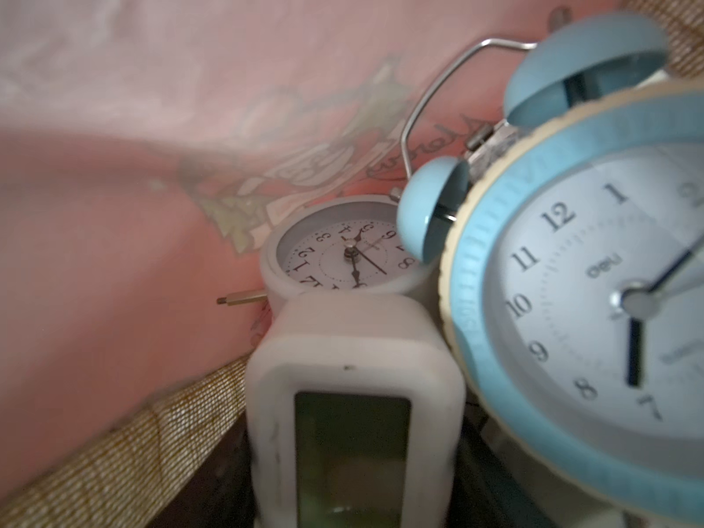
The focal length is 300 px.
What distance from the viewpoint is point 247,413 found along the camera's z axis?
69 millimetres

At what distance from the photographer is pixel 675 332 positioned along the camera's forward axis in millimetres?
62

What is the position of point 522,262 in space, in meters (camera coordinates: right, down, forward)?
(0.040, -0.001, 0.069)

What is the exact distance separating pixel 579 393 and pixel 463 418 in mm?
29

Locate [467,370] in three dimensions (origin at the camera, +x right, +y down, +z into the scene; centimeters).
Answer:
(2.9, 2.4, 7.4)

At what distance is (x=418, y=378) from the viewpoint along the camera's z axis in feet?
0.21

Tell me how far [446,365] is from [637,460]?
47 millimetres

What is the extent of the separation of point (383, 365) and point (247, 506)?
0.05 meters

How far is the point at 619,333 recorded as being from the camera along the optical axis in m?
0.07

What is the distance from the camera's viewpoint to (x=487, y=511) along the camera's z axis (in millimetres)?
69

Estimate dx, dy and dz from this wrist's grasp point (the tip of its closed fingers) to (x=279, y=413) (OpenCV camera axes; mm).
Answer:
(-16, -16, -30)

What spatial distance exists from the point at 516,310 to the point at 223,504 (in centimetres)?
8.1

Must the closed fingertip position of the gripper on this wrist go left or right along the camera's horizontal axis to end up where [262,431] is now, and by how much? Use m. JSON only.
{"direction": "left", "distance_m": 0.020}

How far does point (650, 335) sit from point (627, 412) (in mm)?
18

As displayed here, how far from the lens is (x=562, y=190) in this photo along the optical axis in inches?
2.43

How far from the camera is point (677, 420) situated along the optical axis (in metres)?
0.07

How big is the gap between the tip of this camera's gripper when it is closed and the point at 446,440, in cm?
3.7

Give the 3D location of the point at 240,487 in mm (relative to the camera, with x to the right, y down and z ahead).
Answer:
(-28, 52, 76)

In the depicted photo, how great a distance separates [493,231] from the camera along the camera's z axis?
0.07m

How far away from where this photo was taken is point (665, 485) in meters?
0.07
